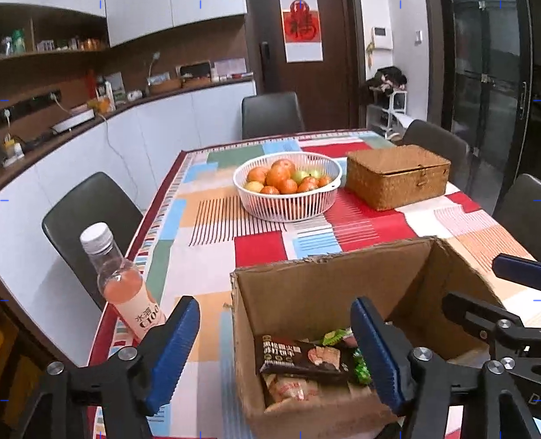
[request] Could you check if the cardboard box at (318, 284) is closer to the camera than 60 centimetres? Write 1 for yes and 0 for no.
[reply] 1
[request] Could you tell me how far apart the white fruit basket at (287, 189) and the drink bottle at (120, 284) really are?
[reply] 38 centimetres
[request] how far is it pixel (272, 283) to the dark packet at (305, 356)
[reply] 9 centimetres
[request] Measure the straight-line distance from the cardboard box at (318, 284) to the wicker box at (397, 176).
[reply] 39 centimetres
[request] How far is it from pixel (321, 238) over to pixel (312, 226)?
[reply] 4 centimetres
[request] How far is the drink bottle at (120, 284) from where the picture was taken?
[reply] 29 centimetres
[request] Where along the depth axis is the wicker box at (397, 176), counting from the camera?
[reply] 55 centimetres
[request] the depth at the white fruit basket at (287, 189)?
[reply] 57 centimetres
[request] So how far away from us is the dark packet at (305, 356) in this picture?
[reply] 27 centimetres
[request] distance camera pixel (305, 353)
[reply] 27 centimetres
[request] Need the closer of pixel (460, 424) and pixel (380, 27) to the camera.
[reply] pixel (460, 424)
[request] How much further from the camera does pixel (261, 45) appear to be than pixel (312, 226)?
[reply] 143 centimetres
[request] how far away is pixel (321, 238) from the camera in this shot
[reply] 52 centimetres
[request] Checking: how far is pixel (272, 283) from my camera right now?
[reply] 27 centimetres
